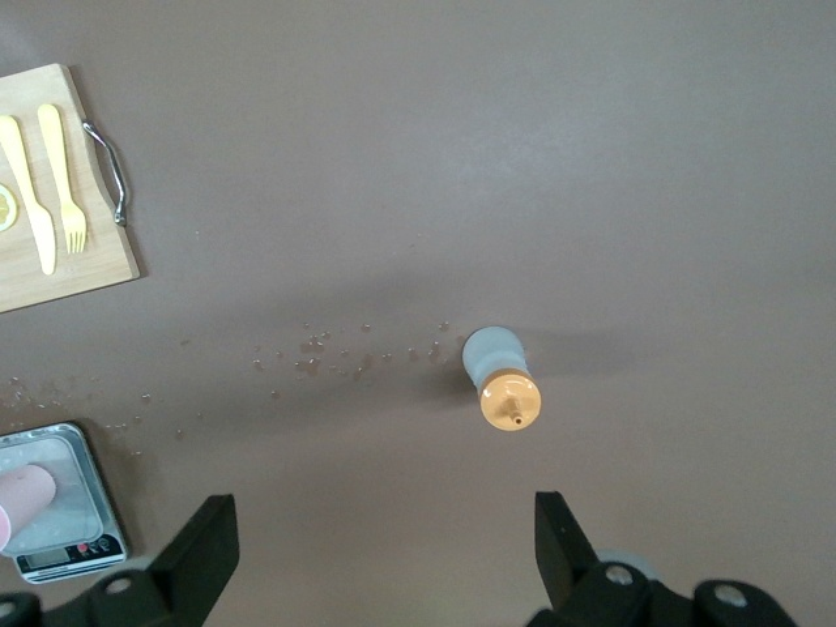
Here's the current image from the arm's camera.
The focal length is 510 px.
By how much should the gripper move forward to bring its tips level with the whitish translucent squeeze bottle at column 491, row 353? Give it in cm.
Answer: The whitish translucent squeeze bottle at column 491, row 353 is 36.7 centimetres ahead.
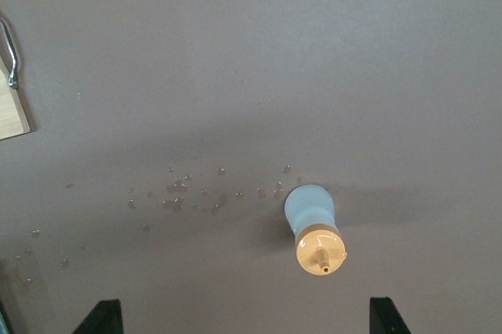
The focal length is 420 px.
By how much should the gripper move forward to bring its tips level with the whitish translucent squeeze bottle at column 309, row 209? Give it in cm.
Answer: The whitish translucent squeeze bottle at column 309, row 209 is 34.8 centimetres ahead.
